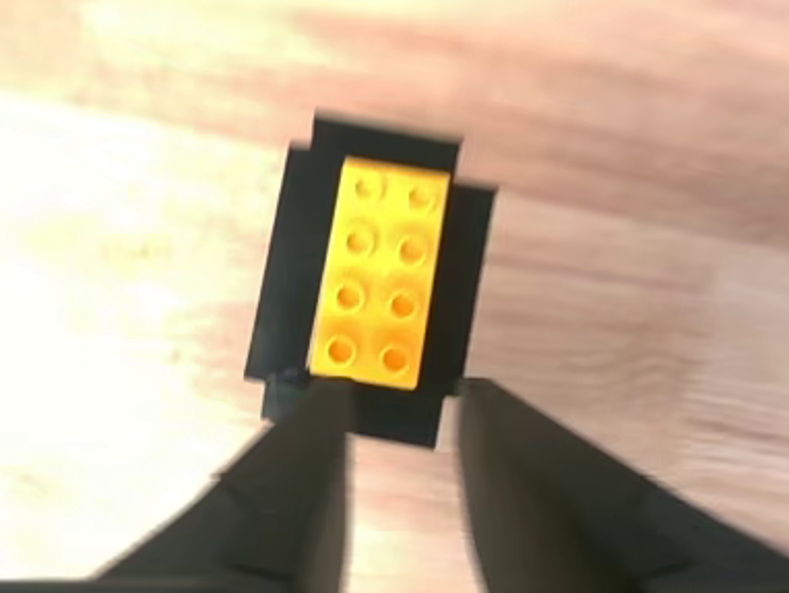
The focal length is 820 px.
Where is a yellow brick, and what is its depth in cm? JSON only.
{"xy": [374, 298], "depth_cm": 24.8}
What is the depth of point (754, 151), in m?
0.276
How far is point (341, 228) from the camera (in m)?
0.250
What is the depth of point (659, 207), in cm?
27.5
